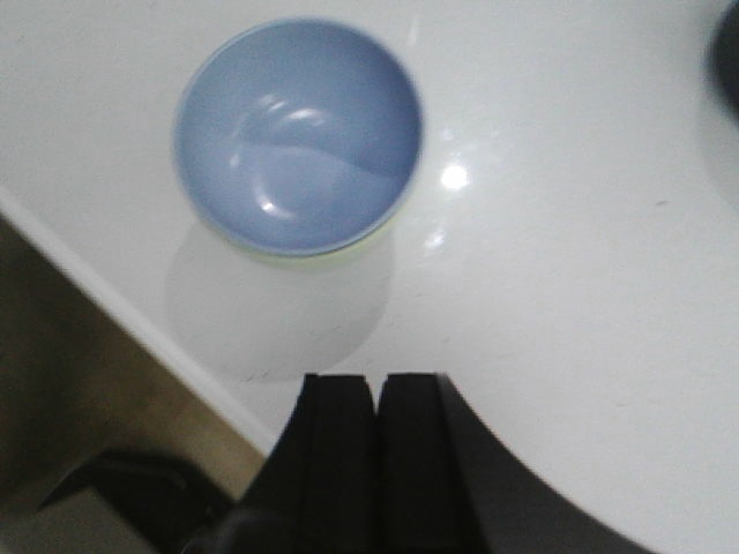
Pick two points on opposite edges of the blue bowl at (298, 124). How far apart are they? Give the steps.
Physical span ≈ 13.0 cm
Edges: (184, 97), (410, 175)
Span in the image = √((410 - 184)² + (175 - 97)²) = 239 px
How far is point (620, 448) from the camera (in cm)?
31.6
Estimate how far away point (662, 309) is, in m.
0.347
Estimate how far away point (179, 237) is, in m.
0.364
